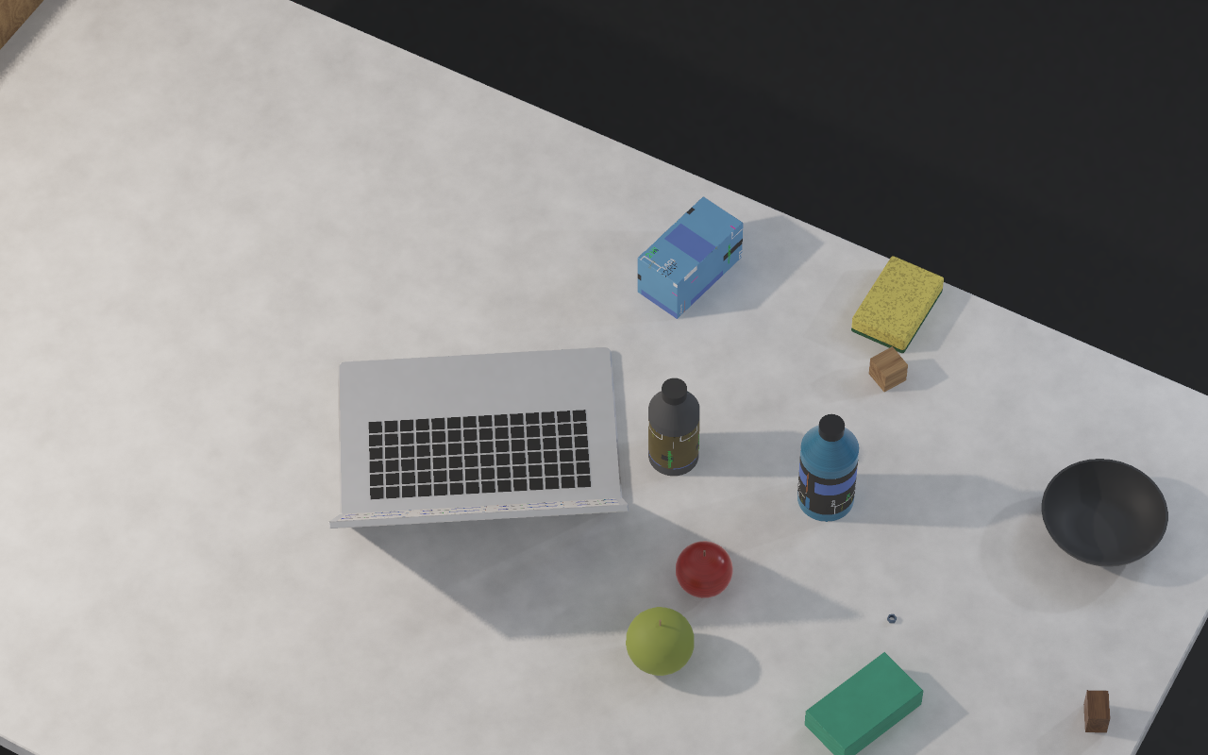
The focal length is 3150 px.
Q1. Work out how far the bowl at (1104, 512) is from the camera's viewpoint. (Unit: metres)
A1. 3.73 m

Q2. Give me the range from the camera to the surface at (854, 680). (Unit: metres)
A2. 3.57 m

Q3. What's the camera's distance to the block at (888, 369) in metres?
A3. 3.82 m

